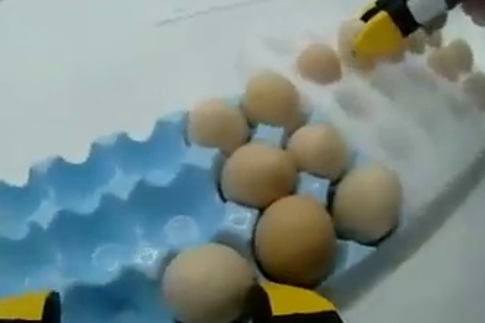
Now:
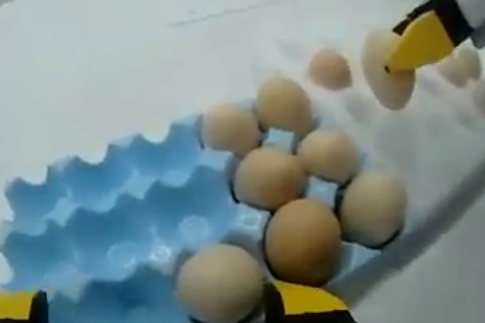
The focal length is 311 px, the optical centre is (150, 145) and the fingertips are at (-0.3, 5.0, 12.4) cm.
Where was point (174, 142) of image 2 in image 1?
[159, 140]
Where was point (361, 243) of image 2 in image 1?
[356, 240]
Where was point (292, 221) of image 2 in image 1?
[283, 219]
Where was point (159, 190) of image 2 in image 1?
[144, 190]
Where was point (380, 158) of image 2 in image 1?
[373, 153]
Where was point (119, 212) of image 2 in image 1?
[102, 213]
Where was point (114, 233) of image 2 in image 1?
[98, 234]
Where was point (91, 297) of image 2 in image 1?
[75, 302]
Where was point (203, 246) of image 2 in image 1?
[190, 246]
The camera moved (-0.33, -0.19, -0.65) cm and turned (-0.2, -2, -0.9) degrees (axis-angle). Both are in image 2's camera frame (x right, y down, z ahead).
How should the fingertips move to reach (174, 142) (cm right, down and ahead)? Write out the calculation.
Same point in image 1: (159, 140)
Lens distortion: small
Corrected for the turn = (159, 140) rotated by (0.2, 2, 0.9) degrees = (170, 139)
Parallax in x = 170 - 174 = -4 px, too small to triangulate
Depth: about 21.9 cm
Right of the camera = (x - centre x) * depth / focal length = (174 - 150) * 21.9 / 311 = 1.7 cm
Down from the camera = (y - centre y) * depth / focal length = (142 - 145) * 21.9 / 311 = -0.2 cm
From the fingertips = (right, down, depth) - fingertips = (1.7, -0.2, 21.9) - (-0.3, 5.0, 12.4) = (2.0, -5.2, 9.5) cm
If I closed now, would that point be between the fingertips? no
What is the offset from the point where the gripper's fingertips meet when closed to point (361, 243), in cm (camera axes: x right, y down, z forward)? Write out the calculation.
Same point in image 1: (356, 240)
Lens distortion: too large to triangulate
Depth: about 13.6 cm
Right of the camera: about 11.6 cm
Down from the camera: about 5.4 cm
From the fingertips = (right, down, depth) - fingertips = (11.6, 5.4, 13.6) - (-0.3, 5.0, 12.4) = (11.9, 0.4, 1.2) cm
If I closed now, would that point be between the fingertips? no
